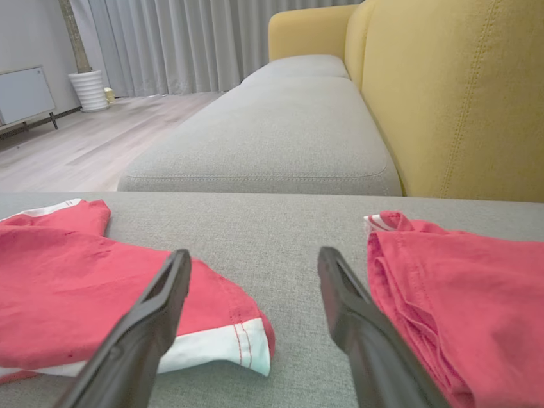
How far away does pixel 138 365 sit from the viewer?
2.53 inches

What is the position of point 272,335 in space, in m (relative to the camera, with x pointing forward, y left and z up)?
(0.181, 0.000, -0.078)

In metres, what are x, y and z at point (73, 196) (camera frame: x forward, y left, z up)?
(0.467, 0.306, 0.013)

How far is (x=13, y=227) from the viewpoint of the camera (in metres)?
0.236

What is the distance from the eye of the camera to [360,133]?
2.276 ft

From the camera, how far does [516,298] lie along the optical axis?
175 mm

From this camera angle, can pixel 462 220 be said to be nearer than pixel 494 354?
No

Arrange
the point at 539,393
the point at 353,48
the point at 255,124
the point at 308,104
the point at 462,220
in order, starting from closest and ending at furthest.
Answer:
the point at 539,393, the point at 462,220, the point at 255,124, the point at 308,104, the point at 353,48

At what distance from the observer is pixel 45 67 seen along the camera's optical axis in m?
2.843

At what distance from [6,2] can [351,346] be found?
11.965 ft

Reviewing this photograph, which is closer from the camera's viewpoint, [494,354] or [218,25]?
[494,354]

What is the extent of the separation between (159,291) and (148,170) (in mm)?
573

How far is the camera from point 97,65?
11.639ft

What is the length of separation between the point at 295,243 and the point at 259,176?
296 millimetres

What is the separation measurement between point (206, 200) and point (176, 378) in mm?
257

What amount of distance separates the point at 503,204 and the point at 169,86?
13.024 feet

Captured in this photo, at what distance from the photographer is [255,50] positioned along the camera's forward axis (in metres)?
3.524

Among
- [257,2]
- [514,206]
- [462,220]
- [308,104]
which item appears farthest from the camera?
[257,2]

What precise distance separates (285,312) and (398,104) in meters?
0.616

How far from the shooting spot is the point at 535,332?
0.158 meters

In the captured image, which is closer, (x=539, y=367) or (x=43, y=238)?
(x=539, y=367)

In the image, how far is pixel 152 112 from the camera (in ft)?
9.574

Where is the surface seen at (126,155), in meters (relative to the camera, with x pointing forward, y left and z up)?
(1.807, 0.846, 0.280)
